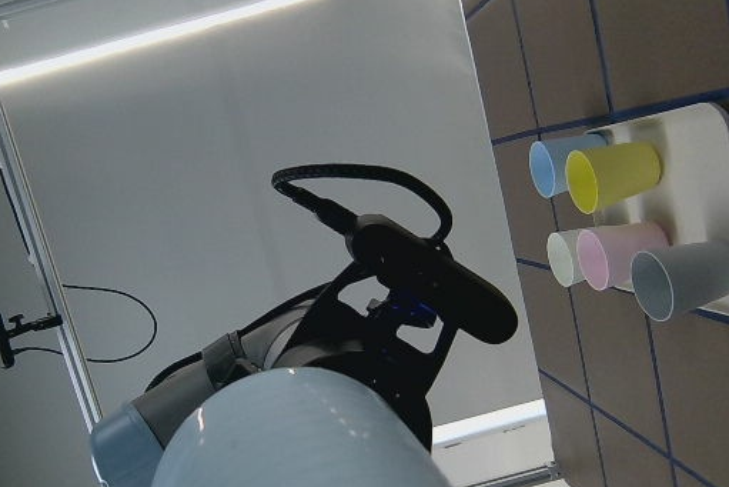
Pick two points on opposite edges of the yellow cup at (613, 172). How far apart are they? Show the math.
True span ≈ 6.5 cm
Endpoints: (603, 148), (624, 199)
Span in the image = √((624 − 603)² + (199 − 148)²) = 55 px
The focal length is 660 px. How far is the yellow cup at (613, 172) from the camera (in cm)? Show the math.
Distance = focal length × true span ÷ span in the image = 660 × 6.5 ÷ 55 = 78.0 cm
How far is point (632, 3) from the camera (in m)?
0.73
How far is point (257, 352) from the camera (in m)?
0.40
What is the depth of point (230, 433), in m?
0.16
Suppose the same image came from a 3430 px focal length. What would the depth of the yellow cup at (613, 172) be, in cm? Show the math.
Distance = focal length × true span ÷ span in the image = 3430 × 6.5 ÷ 55 = 405.4 cm
